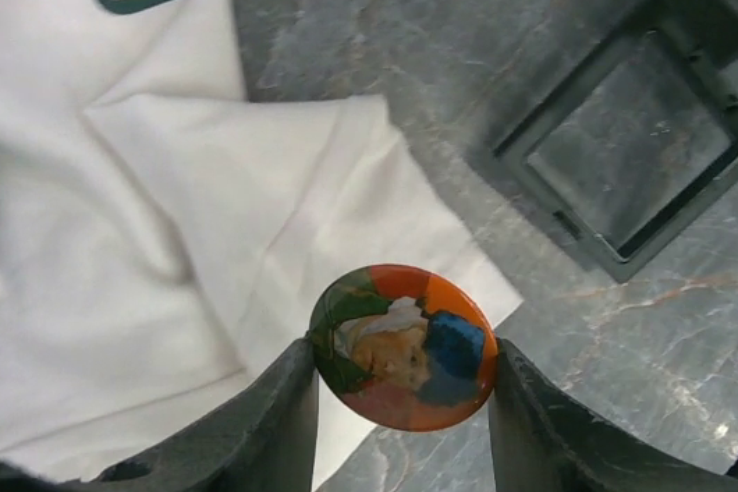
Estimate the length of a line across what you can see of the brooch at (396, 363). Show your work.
Physical size ≈ 3.6 cm
Edges: (374, 421), (433, 273)
Size in the image = sqrt((433 - 374)^2 + (421 - 273)^2) = 159 px
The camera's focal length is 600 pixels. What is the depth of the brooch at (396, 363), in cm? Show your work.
Distance from the camera = focal length * physical size / size in the image = 600 * 3.6 / 159 = 13.6 cm
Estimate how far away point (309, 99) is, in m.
0.199
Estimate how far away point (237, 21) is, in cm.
19.0
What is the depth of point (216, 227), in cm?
17.8
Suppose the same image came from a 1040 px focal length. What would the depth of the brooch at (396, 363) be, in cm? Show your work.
Distance from the camera = focal length * physical size / size in the image = 1040 * 3.6 / 159 = 23.5 cm
